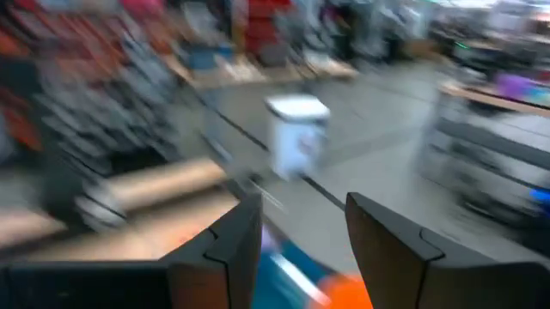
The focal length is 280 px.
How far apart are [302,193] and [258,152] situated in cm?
74.8

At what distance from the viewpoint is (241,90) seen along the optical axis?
181.54 inches

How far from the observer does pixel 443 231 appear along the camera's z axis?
194.8 centimetres

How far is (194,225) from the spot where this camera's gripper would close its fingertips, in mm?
591

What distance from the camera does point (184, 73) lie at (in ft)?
7.275

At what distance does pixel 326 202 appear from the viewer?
84.29 inches

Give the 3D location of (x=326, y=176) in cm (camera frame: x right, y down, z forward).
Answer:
(45.2, 18.0, 247.3)

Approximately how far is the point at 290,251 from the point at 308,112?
5.694 feet

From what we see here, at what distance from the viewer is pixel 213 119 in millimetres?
2688

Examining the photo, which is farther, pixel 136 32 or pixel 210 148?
pixel 210 148

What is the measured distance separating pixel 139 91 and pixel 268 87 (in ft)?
10.185

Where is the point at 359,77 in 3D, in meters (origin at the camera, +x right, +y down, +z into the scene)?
(1.656, -1.561, 5.494)

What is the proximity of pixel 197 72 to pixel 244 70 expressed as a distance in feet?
1.446

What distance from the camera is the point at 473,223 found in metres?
2.030

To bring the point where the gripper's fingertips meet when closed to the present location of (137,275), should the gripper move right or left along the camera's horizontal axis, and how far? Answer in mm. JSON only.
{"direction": "left", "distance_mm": 28}

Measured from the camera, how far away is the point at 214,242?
6.5cm

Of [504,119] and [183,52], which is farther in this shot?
[504,119]

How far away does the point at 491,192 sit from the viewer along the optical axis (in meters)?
2.325

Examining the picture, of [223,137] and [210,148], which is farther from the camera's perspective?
[223,137]

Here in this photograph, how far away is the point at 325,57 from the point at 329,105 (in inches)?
47.39

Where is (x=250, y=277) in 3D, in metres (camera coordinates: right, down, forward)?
(-0.008, 0.036, 0.081)

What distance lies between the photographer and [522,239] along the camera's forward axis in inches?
75.35

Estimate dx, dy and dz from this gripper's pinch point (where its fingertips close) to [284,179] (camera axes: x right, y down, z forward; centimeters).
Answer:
(5.6, 18.5, 227.6)

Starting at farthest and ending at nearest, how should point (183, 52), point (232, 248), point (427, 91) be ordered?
point (427, 91) > point (183, 52) > point (232, 248)

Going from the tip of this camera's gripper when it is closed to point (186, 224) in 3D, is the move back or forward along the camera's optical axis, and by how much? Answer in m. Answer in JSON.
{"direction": "forward", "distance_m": 0.538}

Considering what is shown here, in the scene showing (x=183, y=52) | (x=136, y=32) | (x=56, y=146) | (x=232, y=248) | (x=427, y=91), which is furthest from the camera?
(x=427, y=91)
